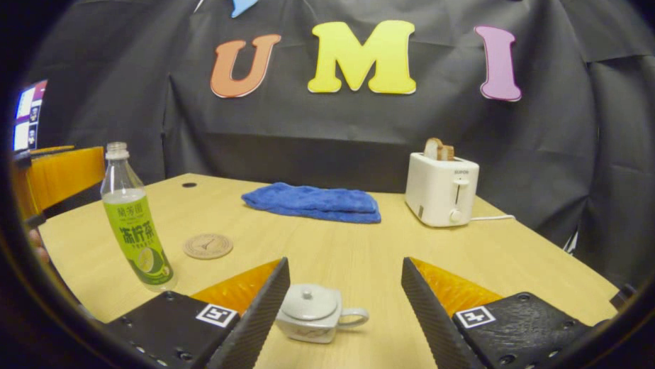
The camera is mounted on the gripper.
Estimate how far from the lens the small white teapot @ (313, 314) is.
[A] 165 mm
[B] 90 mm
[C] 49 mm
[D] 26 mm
A
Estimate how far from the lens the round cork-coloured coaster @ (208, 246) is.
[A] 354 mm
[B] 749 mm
A
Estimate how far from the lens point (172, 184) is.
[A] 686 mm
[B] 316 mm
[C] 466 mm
A
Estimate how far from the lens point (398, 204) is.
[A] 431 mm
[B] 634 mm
B
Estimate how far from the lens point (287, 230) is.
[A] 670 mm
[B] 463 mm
B
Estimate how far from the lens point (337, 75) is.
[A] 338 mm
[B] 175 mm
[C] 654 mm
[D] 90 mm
C
